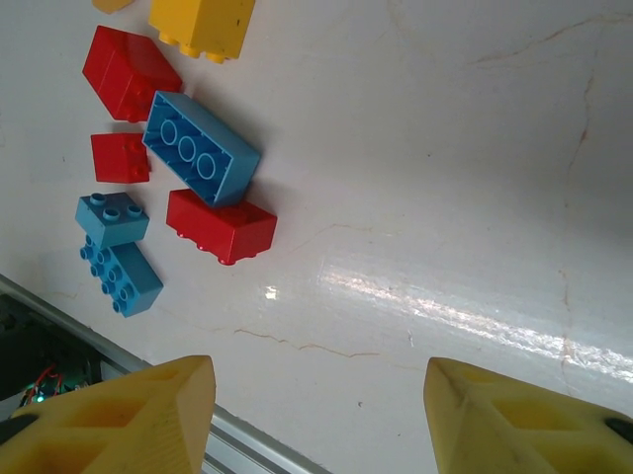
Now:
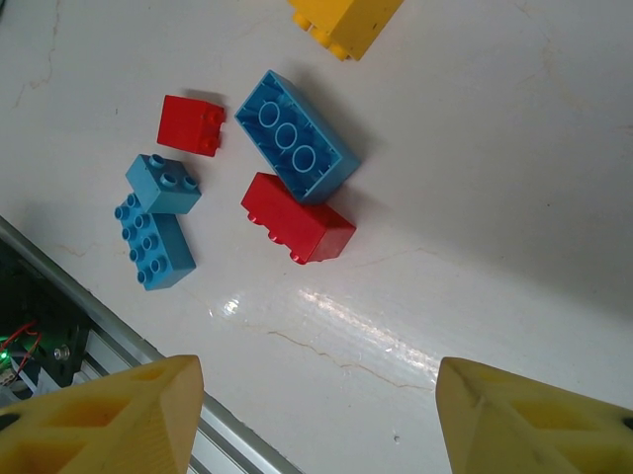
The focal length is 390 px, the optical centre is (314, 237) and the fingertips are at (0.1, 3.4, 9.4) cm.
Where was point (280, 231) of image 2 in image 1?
[202, 240]
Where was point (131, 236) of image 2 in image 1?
[98, 272]
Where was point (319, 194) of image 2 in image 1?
[230, 195]
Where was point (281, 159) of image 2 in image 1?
[191, 171]
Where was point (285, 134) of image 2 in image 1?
[186, 147]
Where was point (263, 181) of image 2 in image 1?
[176, 198]
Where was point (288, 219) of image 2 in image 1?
[204, 227]
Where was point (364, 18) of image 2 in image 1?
[222, 20]
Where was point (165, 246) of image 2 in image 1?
[128, 274]
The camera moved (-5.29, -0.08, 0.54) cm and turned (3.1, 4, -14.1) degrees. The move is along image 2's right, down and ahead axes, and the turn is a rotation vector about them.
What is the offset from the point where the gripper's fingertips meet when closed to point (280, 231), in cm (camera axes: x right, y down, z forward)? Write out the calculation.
Same point in image 1: (202, 240)
Lens distortion: small
With the camera's turn undone = (202, 240) rotated by (-3.1, -4, 14.1) degrees = (172, 230)
Parallax in x = 172 - 280 = -108 px
Pixels from centre = 172 - 314 = -142 px
Depth = (focal length * move right - pixels from centre * move ahead) / parallax = (390 * (-5.29) - (-142) * 0.54) / (-108) = (-2063.1 - (-76.68)) / (-108) = -1986.42 / (-108) = 18.4 cm
Right of the camera = (x - centre x) * depth / focal length = (280 - 314) * 18.4 / 390 = -1.6 cm
Down from the camera = (y - centre y) * depth / focal length = (231 - 237) * 18.4 / 390 = -0.3 cm
Offset = (right, down, depth) - fingertips = (-1.6, -0.3, 18.4) - (0.1, 3.4, 9.4) = (-1.7, -3.7, 9.0) cm
Between the fingers? no
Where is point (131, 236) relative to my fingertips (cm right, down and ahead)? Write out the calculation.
Same point in image 1: (98, 272)
Lens distortion: small
With the camera's turn undone = (98, 272) rotated by (-3.1, -4, 14.1) degrees = (56, 235)
Parallax in x = 56 - 131 = -75 px
Pixels from centre = 56 - 314 = -258 px
Depth = (focal length * move right - pixels from centre * move ahead) / parallax = (390 * (-5.29) - (-258) * 0.54) / (-75) = (-2063.1 - (-139.32)) / (-75) = -1923.78 / (-75) = 25.7 cm
Right of the camera = (x - centre x) * depth / focal length = (131 - 314) * 25.7 / 390 = -12.1 cm
Down from the camera = (y - centre y) * depth / focal length = (236 - 237) * 25.7 / 390 = -0.1 cm
Offset = (right, down, depth) - fingertips = (-12.1, -0.1, 25.7) - (0.1, 3.4, 9.4) = (-12.2, -3.5, 16.3) cm
Between the fingers? no
